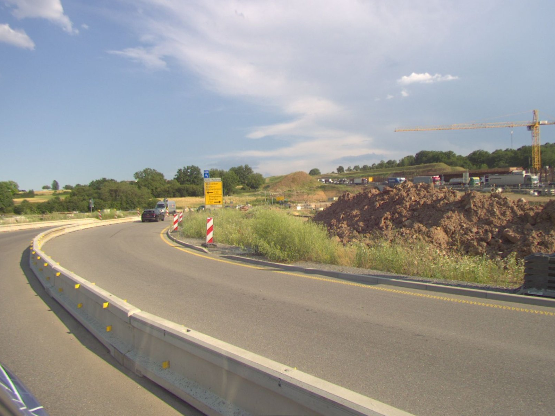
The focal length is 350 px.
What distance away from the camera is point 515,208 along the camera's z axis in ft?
39.0

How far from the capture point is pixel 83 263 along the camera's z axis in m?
10.3

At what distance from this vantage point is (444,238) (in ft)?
39.1

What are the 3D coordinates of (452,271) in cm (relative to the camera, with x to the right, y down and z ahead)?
(429, 151, 845)

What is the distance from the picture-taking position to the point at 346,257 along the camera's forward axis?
9422 mm

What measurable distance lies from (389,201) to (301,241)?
393 inches

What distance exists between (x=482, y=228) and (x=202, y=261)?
940 cm

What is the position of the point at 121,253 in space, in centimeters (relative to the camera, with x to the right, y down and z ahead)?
(-583, 165, 1305)

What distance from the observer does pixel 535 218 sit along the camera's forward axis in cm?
1101

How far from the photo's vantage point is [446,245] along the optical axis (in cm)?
1168

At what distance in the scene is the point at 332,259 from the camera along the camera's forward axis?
31.7ft

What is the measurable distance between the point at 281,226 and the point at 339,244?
2.00m

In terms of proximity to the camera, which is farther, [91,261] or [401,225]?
[401,225]

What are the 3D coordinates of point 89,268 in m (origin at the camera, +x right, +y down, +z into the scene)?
(-4.97, 1.56, 9.24)

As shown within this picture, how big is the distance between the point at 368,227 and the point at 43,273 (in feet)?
43.7

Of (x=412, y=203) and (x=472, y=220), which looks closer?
(x=472, y=220)

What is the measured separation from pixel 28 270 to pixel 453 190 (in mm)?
16452

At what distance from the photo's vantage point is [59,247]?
1562cm

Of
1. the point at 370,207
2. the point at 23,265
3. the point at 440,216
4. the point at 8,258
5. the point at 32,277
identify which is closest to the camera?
the point at 32,277

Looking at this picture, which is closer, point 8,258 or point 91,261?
point 91,261

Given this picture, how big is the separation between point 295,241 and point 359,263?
6.53 feet

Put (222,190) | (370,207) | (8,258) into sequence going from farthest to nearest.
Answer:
(222,190) > (370,207) > (8,258)

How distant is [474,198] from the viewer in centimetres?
1276
